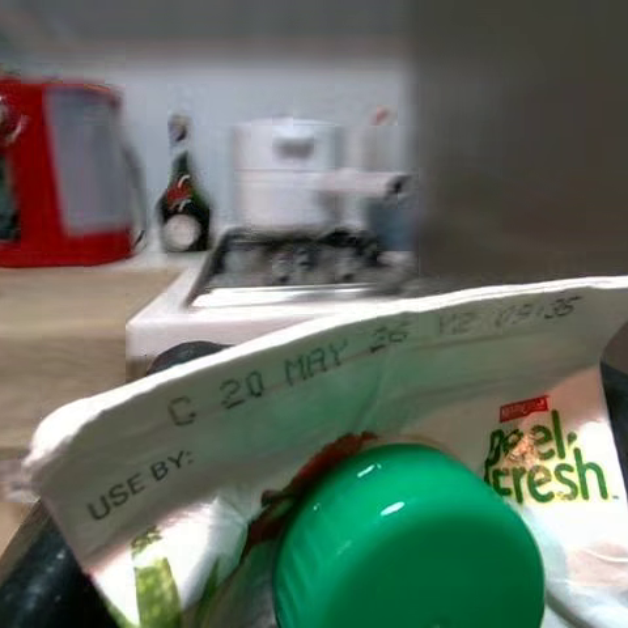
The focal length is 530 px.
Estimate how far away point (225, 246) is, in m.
0.85
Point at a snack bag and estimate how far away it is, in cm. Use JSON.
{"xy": [170, 476], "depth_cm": 5.8}
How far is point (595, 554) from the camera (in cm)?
6.9
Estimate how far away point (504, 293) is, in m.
0.06
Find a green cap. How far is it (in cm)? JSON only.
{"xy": [403, 542], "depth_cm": 5.8}
